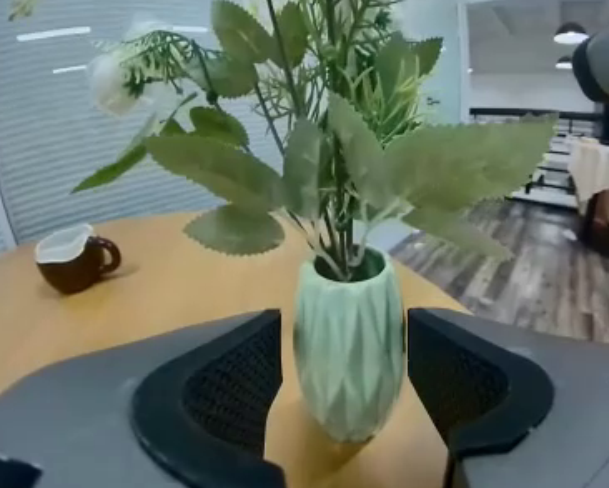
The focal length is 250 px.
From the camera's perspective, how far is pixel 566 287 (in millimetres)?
1007

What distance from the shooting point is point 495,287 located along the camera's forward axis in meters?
1.19

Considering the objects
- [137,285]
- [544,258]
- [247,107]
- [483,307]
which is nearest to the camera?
[137,285]

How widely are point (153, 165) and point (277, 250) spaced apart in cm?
58.9

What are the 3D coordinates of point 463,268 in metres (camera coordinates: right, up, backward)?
(0.964, -0.190, -1.393)

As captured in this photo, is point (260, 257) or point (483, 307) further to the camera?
point (483, 307)

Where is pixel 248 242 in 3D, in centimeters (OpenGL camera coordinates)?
(-2.1, 0.0, -9.5)

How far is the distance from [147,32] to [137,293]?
0.75 meters

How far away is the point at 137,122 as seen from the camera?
62.9cm

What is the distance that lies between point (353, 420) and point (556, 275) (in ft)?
5.82

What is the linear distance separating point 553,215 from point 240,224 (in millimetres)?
2770

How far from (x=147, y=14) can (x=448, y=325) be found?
37.68 inches

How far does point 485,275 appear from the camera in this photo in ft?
4.23

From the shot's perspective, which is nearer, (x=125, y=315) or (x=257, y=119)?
(x=125, y=315)

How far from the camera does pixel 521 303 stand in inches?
40.80

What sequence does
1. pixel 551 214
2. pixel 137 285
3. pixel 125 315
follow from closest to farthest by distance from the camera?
pixel 125 315, pixel 137 285, pixel 551 214

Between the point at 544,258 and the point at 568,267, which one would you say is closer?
the point at 568,267

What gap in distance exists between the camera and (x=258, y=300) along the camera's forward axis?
0.28 m

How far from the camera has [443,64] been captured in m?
1.50

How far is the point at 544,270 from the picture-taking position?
3.847ft

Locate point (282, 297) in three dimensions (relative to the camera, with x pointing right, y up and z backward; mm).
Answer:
(-25, -58, -281)

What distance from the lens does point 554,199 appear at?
5.919 ft

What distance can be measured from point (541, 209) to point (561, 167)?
631 mm
